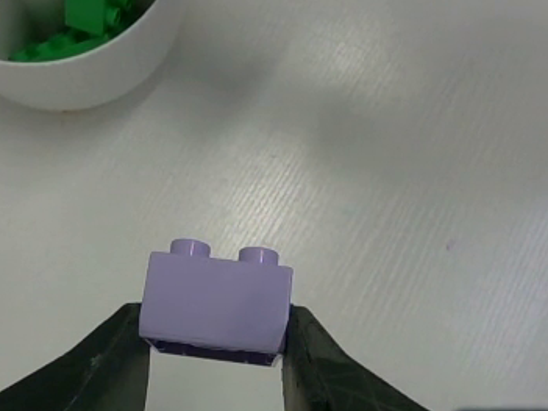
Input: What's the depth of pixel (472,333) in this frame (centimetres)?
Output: approx. 38.0 cm
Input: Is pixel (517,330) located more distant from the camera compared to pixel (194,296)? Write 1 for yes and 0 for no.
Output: 1
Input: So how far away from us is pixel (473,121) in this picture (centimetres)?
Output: approx. 40.5 cm
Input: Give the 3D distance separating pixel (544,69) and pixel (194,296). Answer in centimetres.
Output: approx. 36.6 cm
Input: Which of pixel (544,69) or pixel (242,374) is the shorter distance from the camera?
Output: pixel (242,374)
